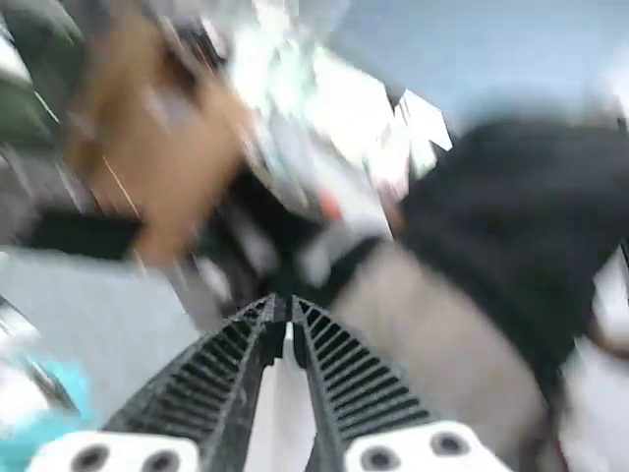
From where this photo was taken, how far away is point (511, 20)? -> 86.3 inches
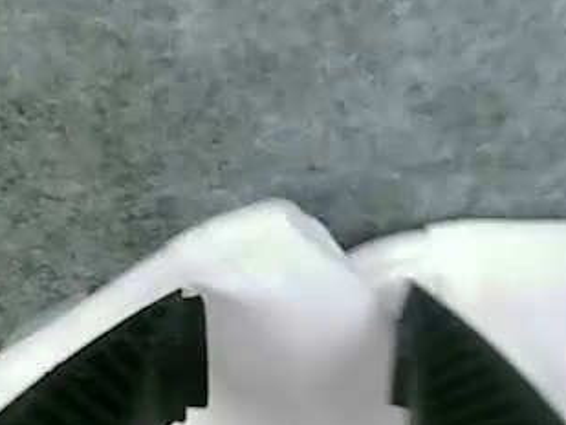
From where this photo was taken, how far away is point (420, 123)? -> 5.5 inches
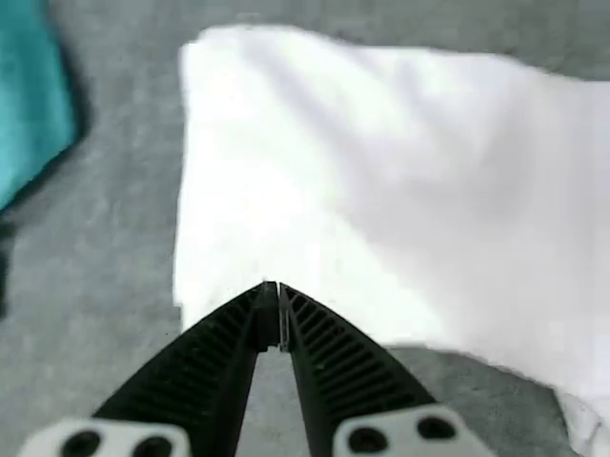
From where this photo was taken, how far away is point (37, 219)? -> 8.4 inches
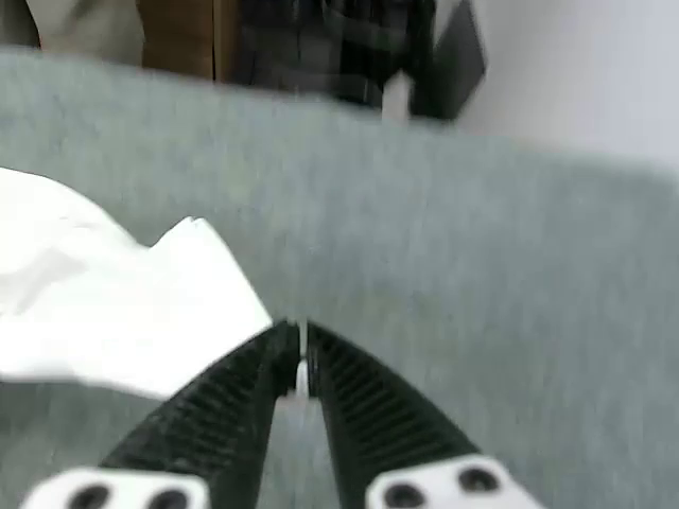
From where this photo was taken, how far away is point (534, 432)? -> 13.3 inches
